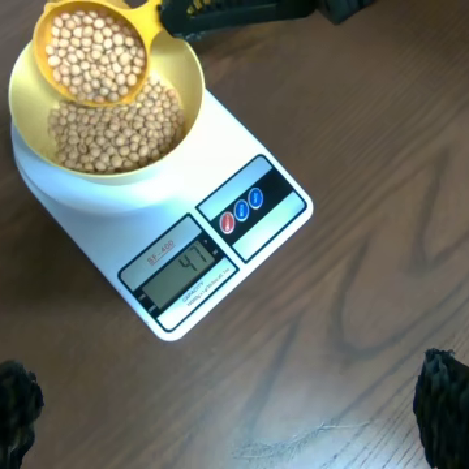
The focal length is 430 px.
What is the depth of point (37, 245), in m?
0.313
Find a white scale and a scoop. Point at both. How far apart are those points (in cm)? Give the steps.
White scale: at (177, 232), depth: about 30.3 cm
Scoop: at (149, 21), depth: about 22.9 cm
Gap in the image plane: about 11.5 cm
Depth gap = 30.3 - 22.9 = 7.4 cm
Total distance = sqrt(gap in the image plane^2 + depth gap^2) = sqrt(11.5^2 + 7.4^2) = 13.7 cm
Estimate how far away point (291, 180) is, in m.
0.325
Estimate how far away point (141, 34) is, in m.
0.231
